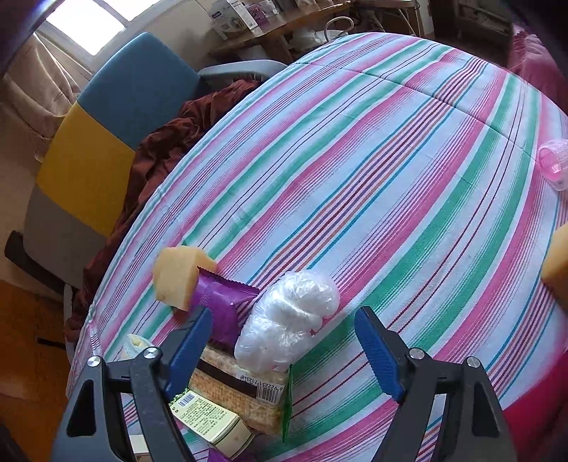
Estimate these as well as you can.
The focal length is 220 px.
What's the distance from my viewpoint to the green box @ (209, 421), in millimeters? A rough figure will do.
about 108 mm

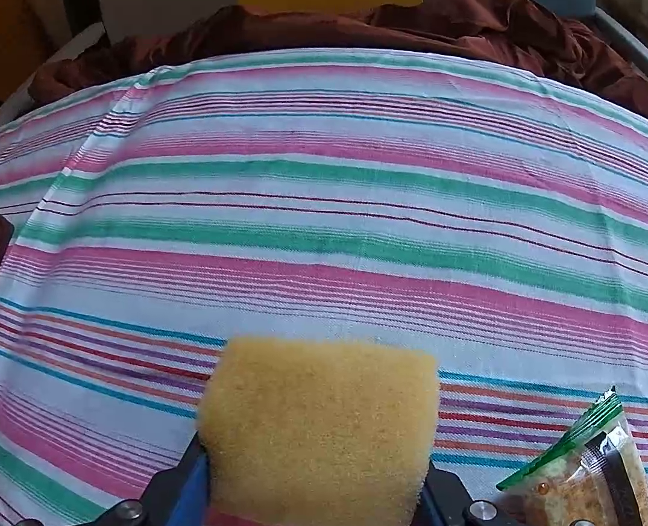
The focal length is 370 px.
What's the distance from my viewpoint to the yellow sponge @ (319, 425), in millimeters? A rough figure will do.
about 85 mm

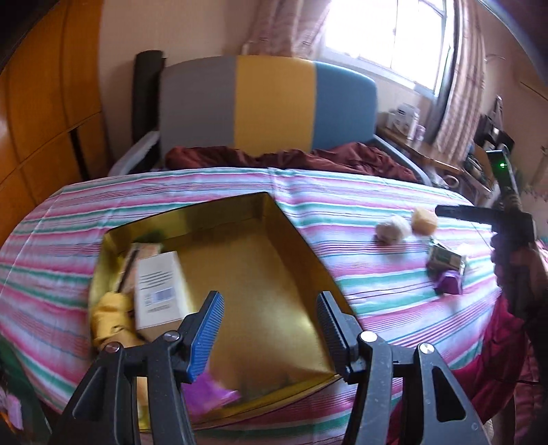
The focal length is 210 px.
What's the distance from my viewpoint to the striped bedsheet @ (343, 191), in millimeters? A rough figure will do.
about 457 mm

